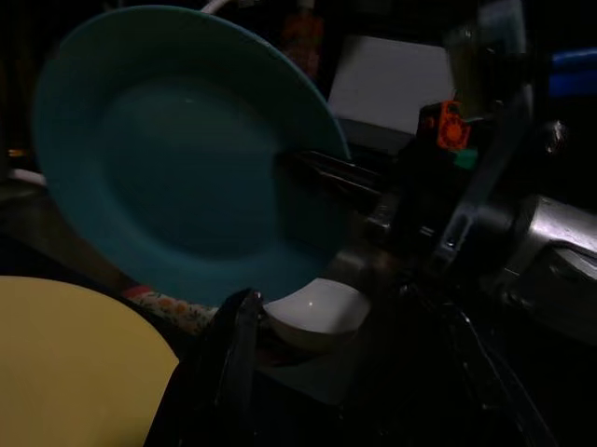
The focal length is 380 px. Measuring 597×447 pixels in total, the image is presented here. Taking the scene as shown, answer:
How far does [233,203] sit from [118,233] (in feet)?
0.276

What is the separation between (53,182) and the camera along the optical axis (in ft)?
0.799

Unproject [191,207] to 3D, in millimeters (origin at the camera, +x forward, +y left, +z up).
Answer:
(249, 71, 10)

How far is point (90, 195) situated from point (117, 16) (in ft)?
0.380

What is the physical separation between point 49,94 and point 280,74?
13.3 cm

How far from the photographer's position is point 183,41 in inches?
7.74

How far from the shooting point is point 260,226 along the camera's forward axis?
0.247 meters

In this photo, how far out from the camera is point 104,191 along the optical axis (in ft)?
0.808

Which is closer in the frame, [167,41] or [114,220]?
[167,41]

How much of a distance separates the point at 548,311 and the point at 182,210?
0.214 metres

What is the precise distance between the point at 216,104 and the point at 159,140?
0.042m

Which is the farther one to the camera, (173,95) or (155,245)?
(155,245)

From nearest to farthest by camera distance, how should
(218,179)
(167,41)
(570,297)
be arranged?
(570,297) → (167,41) → (218,179)

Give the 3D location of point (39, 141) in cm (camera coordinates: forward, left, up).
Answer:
(22.7, 15.7, 5.0)

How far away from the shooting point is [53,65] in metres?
0.201

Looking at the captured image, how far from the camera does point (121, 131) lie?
229mm

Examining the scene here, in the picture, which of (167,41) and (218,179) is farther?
(218,179)

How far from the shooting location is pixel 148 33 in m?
0.194

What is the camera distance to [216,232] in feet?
0.831

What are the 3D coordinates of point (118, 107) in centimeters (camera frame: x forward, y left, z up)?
(21.4, 10.3, 6.6)

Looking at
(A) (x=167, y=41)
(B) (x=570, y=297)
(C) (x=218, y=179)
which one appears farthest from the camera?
(C) (x=218, y=179)

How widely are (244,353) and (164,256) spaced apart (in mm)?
203

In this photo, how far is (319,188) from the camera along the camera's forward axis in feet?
0.743
